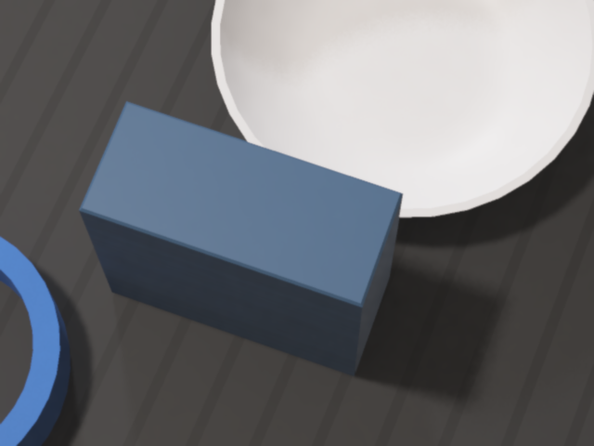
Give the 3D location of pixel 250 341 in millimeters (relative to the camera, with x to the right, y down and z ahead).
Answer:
(-16, 41, 528)

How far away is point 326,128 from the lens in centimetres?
55.0

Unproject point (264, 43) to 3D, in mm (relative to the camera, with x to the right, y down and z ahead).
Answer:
(-12, -65, 555)

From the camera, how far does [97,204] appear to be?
0.456 meters

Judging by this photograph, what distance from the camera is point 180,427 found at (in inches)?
20.40

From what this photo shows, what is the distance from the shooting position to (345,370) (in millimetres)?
519

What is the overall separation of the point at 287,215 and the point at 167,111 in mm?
119

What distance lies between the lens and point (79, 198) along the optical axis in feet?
1.794

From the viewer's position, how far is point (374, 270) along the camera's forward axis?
1.475ft

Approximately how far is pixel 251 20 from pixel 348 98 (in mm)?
45

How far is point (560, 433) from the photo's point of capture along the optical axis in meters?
0.517

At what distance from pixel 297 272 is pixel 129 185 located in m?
0.058

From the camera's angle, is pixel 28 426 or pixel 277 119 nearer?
pixel 28 426

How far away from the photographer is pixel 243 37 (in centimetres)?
54.9

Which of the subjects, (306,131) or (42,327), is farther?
(306,131)

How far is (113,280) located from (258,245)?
3.31 inches

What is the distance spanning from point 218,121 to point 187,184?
101 millimetres

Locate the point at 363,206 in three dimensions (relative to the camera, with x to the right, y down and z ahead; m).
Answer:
(0.020, -0.005, 0.456)

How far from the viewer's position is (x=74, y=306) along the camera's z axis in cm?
53.3
